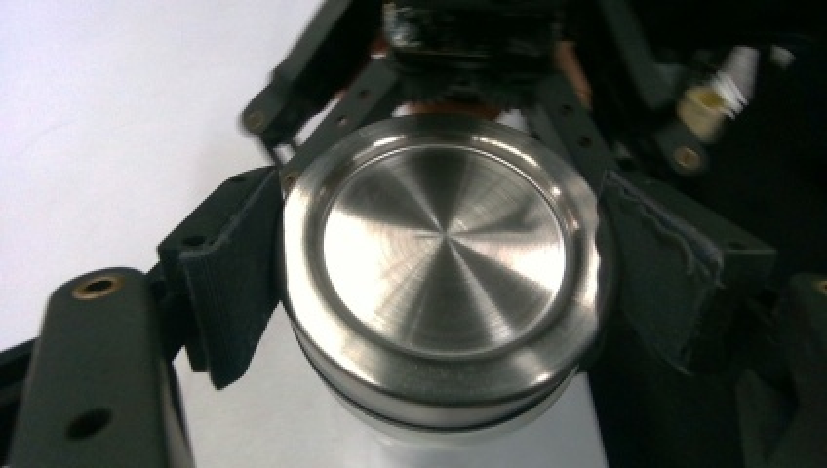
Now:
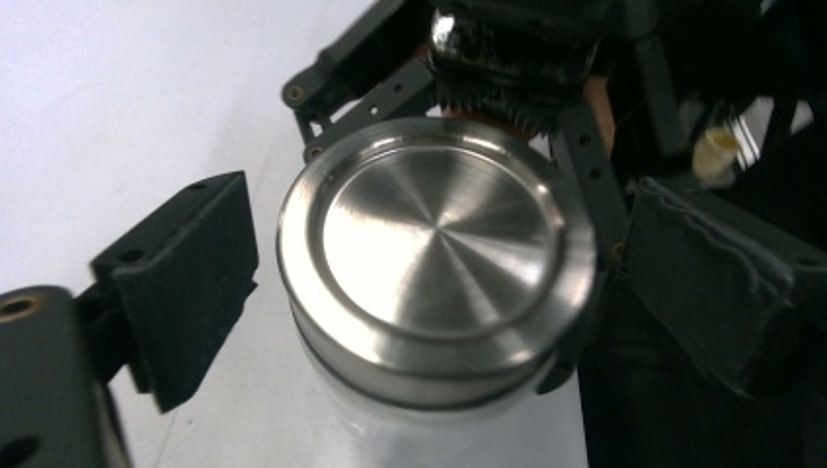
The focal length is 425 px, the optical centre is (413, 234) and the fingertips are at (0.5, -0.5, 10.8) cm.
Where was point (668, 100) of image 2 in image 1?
[644, 56]
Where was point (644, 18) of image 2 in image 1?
out of view
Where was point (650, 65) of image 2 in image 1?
[619, 23]
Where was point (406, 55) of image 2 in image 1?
[363, 57]
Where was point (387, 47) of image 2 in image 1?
[341, 52]
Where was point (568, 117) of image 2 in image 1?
[545, 90]
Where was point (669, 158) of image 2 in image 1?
[656, 111]
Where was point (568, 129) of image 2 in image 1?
[547, 102]
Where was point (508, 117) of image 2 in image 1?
[480, 101]
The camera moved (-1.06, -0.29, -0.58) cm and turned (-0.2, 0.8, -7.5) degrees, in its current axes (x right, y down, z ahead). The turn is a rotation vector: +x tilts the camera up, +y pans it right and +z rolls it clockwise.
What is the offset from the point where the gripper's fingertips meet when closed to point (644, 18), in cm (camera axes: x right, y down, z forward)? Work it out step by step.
Match in image 1: out of view, so can't triangulate
Estimated depth: about 11.7 cm
Right of the camera = (x - centre x) * depth / focal length = (644 - 413) * 11.7 / 425 = 6.4 cm
Down from the camera = (y - centre y) * depth / focal length = (18 - 234) * 11.7 / 425 = -5.9 cm
From the fingertips = (right, down, depth) - fingertips = (6.4, -5.9, 11.7) - (0.5, -0.5, 10.8) = (5.9, -5.4, 0.9) cm
Between the fingers? no
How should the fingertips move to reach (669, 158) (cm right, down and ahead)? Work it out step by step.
Match in image 1: (656, 111)
Lens distortion: small
Corrected for the turn = (656, 111) rotated by (0.2, -0.8, 7.5) degrees = (662, 143)
Disparity in y = 143 - 158 = -15 px
Pixels from centre = 143 - 234 = -91 px
Depth = (focal length * move down - pixels from centre * move ahead) / disparity = (425 * (-0.29) - (-91) * (-0.58)) / (-15) = (-123.25 - 52.78) / (-15) = -176.03 / (-15) = 11.7 cm
Right of the camera = (x - centre x) * depth / focal length = (669 - 413) * 11.7 / 425 = 7.0 cm
Down from the camera = (y - centre y) * depth / focal length = (158 - 234) * 11.7 / 425 = -2.1 cm
From the fingertips = (right, down, depth) - fingertips = (7.0, -2.1, 11.7) - (0.5, -0.5, 10.8) = (6.5, -1.6, 0.9) cm
Between the fingers? no
